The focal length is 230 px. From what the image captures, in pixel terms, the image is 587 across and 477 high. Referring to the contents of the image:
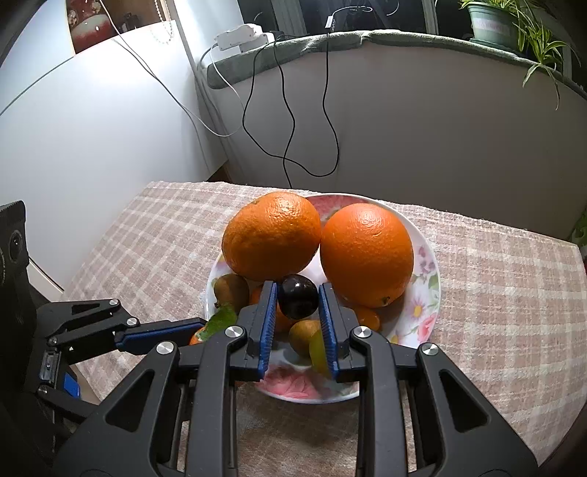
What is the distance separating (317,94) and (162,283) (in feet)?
1.486

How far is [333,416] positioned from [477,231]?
0.217 m

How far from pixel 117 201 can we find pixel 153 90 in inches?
11.27

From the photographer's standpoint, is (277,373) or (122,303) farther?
(122,303)

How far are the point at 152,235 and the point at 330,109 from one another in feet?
1.409

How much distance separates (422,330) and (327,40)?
48.3 cm

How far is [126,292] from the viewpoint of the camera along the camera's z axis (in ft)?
0.748

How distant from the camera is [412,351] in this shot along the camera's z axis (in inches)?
2.67

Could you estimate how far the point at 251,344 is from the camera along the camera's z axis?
0.073 meters

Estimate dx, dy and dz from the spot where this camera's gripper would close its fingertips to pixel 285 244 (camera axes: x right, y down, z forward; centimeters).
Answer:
(-0.7, -2.9, 0.7)

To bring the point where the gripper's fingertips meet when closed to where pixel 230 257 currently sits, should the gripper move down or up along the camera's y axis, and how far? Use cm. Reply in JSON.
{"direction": "up", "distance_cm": 1.9}

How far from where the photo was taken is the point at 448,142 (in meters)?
0.374

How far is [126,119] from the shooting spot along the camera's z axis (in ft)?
1.177

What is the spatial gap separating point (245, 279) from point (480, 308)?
0.635 ft

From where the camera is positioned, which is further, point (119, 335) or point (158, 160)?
point (158, 160)

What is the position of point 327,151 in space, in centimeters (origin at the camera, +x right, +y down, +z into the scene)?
(7.8, -19.8, 53.2)

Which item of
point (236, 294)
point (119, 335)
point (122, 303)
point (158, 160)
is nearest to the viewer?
point (119, 335)

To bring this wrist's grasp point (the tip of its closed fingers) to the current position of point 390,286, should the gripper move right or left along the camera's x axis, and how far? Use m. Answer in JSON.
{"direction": "right", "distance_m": 0.056}

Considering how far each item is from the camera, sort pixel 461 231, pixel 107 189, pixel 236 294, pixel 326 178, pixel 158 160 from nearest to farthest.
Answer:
pixel 236 294
pixel 461 231
pixel 107 189
pixel 158 160
pixel 326 178

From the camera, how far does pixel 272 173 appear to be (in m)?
0.663

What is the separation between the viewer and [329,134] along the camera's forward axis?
1.622ft

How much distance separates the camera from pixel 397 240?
0.412ft

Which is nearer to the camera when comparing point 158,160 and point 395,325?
point 395,325

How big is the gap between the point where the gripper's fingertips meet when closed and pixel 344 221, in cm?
5.4

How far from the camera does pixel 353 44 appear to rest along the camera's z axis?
30.8 centimetres

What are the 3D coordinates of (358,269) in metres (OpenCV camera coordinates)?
(0.037, 0.022, 0.128)

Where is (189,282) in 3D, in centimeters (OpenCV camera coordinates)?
(-11.4, 5.4, 22.0)
